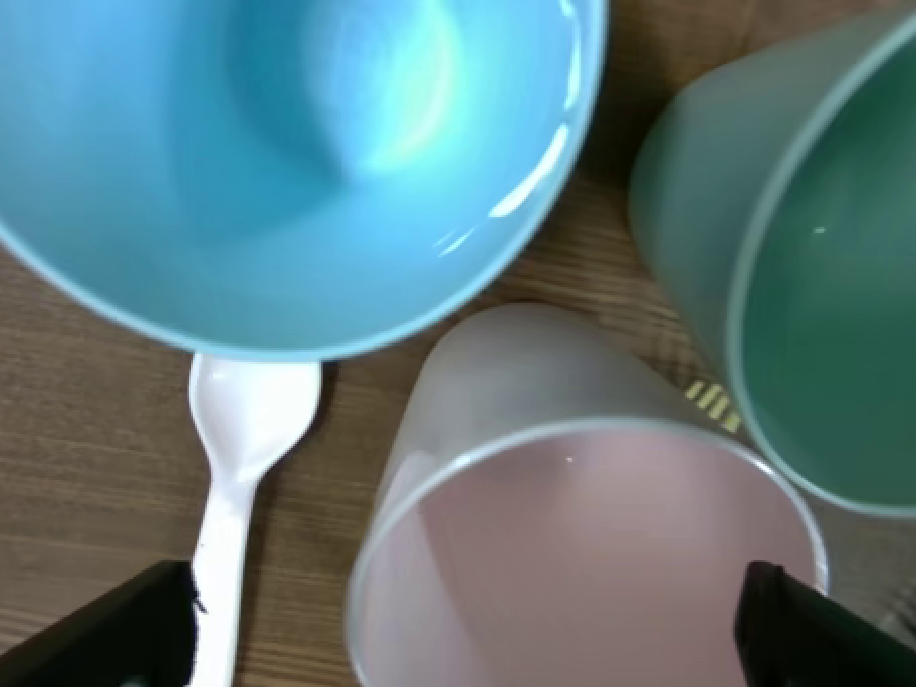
**Question:** Horizontal alignment with the white spoon near (240, 483) requires moving which way, left or right? Return JSON.
**Answer:** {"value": "left"}

**Question:** The gripper should point straight at the green cup near (892, 264). How far must it move in each in-plane direction? (in cm) Return JSON. Count right and up as positive.
**Answer:** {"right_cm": 9, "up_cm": 3}

**Question:** the blue bowl near (240, 141) relative to the jaws, all three axes please
(in cm) Return JSON. Count right and up and forward as positive.
**Answer:** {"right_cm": -5, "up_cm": 5, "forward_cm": 7}

**Question:** How much more forward travel do the fingers need to be level with the white spoon near (240, 483)? (in cm) Return JSON.
**Answer:** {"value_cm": 7}

